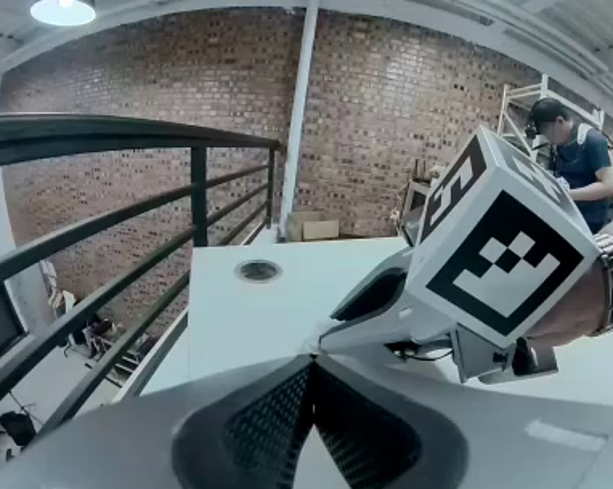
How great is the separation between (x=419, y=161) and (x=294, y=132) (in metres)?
1.32

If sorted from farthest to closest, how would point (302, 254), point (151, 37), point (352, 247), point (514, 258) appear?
1. point (151, 37)
2. point (352, 247)
3. point (302, 254)
4. point (514, 258)

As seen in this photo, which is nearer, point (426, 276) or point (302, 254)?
point (426, 276)

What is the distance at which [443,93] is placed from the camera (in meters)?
2.03

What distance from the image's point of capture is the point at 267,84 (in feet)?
7.02

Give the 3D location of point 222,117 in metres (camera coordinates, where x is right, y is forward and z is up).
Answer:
(-0.881, 2.285, 1.313)

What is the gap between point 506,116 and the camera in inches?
74.65

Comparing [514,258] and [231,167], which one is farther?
[231,167]

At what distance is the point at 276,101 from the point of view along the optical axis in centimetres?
220.2

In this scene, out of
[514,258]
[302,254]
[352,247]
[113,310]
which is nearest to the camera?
[514,258]

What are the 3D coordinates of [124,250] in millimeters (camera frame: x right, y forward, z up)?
(-2555, 2977, -98)

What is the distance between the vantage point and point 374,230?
2630mm

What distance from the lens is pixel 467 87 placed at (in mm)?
1967

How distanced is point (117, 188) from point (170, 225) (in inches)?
35.45

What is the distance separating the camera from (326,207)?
257.2 cm

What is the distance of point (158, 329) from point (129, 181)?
1.96 meters

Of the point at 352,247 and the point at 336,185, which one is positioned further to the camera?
the point at 336,185

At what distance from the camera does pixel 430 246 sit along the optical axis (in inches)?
4.10

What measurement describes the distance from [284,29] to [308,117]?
953mm

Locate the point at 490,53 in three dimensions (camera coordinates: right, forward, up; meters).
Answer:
(1.951, 1.785, 2.048)

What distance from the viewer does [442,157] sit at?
89.51 inches

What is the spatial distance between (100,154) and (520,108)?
5064 millimetres

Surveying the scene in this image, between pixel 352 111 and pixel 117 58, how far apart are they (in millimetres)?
2846
